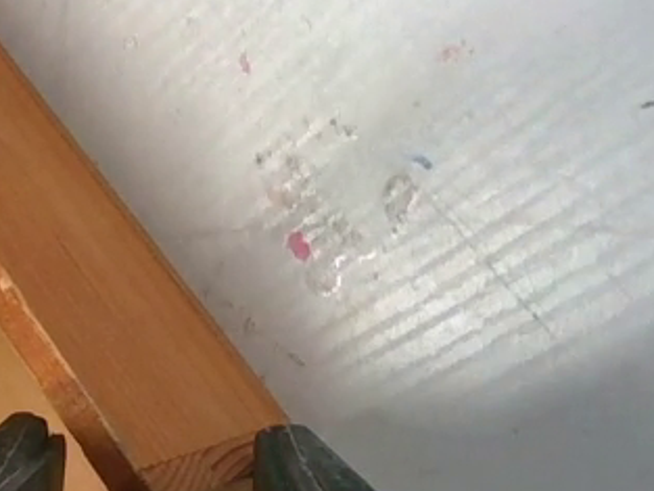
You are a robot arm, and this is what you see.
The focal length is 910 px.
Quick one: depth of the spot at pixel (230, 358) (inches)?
6.2 in

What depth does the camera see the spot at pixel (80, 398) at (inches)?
4.8 in

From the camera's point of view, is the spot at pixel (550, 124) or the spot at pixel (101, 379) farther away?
The spot at pixel (550, 124)

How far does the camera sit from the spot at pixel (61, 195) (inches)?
6.1 in

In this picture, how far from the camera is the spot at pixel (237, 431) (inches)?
5.6 in

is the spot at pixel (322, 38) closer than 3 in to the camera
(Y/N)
N

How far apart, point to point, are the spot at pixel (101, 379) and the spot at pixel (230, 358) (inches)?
1.4 in

